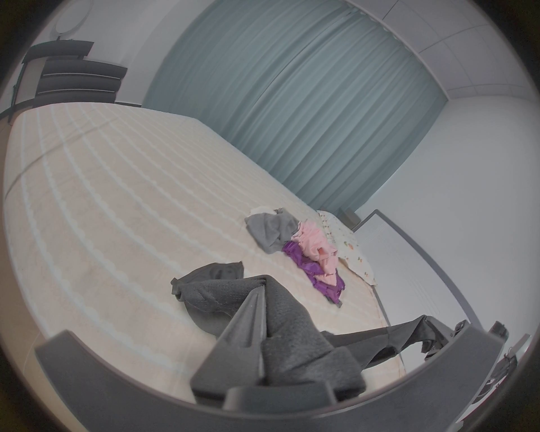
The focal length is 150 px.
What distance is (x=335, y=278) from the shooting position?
1.637 ft

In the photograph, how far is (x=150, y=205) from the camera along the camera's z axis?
28.2 centimetres

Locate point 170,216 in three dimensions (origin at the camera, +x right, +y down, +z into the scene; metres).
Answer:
(-0.232, 0.002, 0.304)

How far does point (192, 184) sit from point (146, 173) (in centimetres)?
14.8

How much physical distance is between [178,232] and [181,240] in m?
0.024

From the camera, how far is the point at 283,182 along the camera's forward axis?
163.9 centimetres

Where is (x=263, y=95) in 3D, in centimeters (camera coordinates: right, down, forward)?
(-6.5, -126.8, 126.6)

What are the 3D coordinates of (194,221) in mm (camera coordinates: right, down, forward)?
(-190, 14, 345)

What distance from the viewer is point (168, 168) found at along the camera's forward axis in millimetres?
415

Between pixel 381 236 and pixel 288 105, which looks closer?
pixel 381 236

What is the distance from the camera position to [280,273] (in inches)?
16.47

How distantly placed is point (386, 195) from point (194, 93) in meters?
2.504

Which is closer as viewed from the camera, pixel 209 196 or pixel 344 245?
pixel 209 196

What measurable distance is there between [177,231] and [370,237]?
4.680 feet

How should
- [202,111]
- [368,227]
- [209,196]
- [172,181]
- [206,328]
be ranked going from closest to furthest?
1. [206,328]
2. [172,181]
3. [209,196]
4. [368,227]
5. [202,111]

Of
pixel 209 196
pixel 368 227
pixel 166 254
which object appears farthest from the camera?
pixel 368 227

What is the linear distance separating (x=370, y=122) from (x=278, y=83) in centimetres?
106.8

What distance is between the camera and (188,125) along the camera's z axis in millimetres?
881

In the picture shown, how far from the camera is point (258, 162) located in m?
1.583

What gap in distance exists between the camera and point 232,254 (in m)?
0.352

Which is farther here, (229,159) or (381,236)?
(381,236)

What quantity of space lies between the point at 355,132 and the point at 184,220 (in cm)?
173.3

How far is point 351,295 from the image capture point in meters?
0.595
